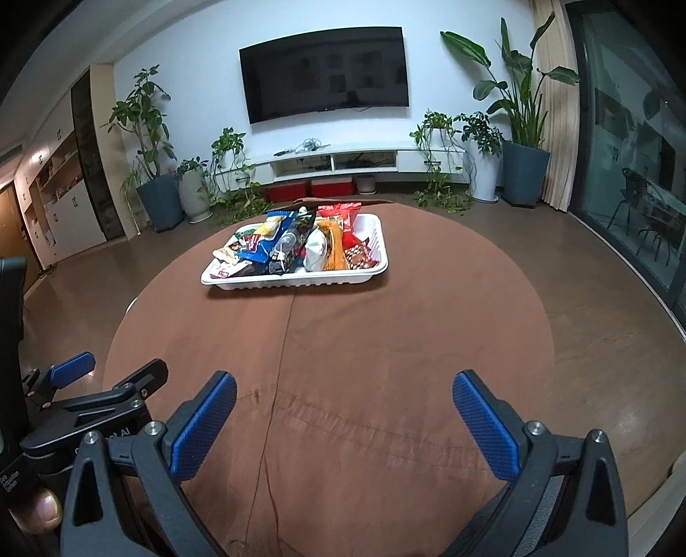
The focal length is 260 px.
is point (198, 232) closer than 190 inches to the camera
yes
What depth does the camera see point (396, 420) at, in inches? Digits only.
8.5
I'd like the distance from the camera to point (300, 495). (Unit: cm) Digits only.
16.6
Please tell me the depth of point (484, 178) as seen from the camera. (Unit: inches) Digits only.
73.2
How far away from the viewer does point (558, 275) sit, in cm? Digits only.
113.7
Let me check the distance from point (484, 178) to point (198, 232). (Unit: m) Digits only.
2.526
